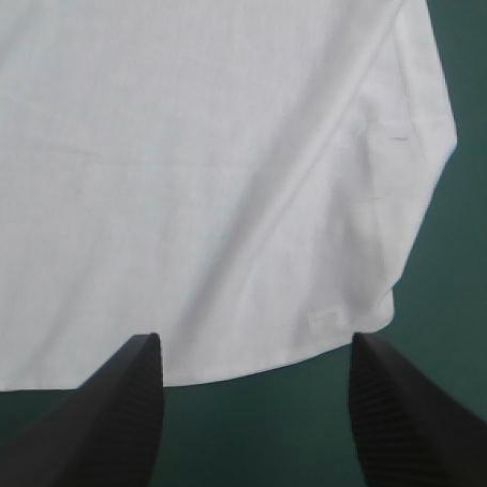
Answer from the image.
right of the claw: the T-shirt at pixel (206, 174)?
No

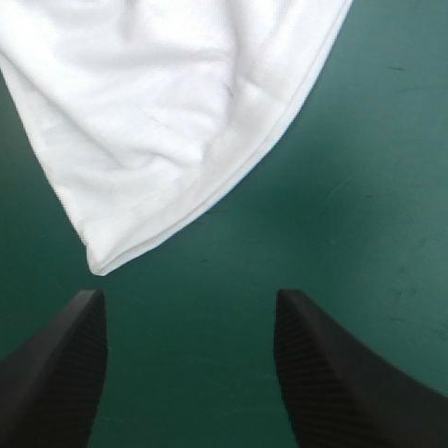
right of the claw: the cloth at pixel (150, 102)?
No

